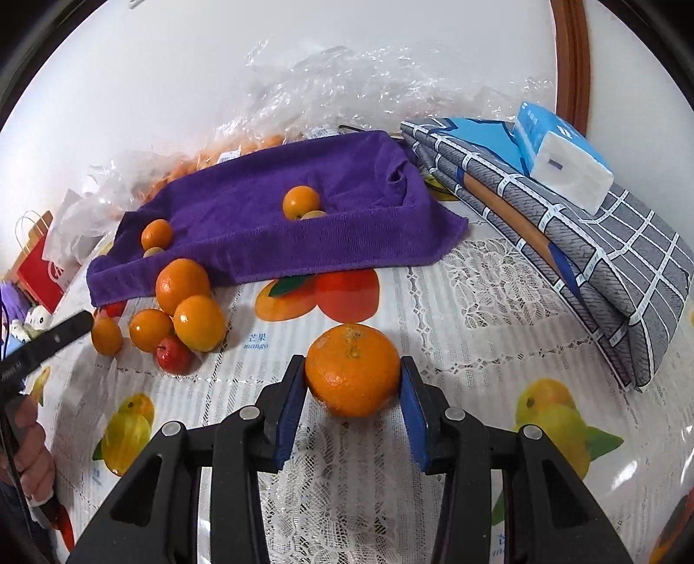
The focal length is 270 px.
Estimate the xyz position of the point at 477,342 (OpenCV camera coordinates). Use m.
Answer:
(0.068, 0.025, 0.132)

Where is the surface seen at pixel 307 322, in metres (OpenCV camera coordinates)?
(-0.027, 0.016, 0.159)

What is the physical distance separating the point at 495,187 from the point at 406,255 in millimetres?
89

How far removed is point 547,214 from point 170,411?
10.50 inches

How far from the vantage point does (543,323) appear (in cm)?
13.2

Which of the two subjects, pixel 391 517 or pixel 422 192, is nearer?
pixel 391 517

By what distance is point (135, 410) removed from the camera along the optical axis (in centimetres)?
12.4

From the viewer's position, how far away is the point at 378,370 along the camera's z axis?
10.2 centimetres

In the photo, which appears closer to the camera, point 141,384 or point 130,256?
point 141,384

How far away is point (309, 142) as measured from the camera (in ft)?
0.99

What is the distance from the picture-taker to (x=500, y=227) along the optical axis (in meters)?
0.18

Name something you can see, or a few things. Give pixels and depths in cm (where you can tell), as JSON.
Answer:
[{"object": "red paper bag", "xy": [39, 269]}, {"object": "folded grey checked cloth", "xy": [586, 243]}, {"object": "mandarin", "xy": [352, 370], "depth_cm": 10.0}, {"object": "tissue pack", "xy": [564, 156]}]

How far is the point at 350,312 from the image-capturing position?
0.16 m

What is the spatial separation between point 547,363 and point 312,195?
20.7cm

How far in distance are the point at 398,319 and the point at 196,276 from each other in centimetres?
13.6

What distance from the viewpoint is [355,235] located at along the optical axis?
0.17 m

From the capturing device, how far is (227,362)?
5.73 inches

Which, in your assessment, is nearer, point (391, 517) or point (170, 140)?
point (391, 517)
